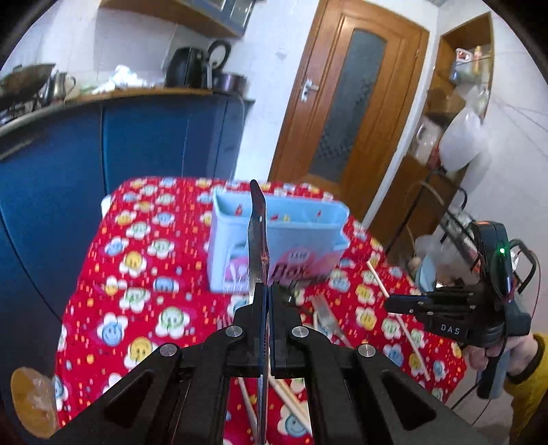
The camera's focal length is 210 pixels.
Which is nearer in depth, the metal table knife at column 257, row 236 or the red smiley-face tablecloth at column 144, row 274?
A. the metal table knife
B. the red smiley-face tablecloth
A
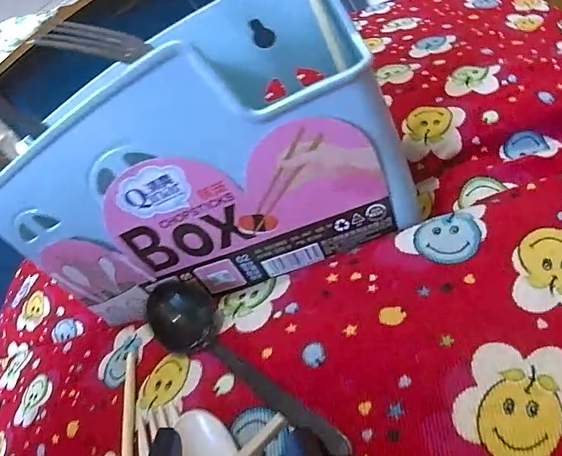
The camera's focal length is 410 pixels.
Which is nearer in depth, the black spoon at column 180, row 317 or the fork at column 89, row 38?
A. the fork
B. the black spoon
A
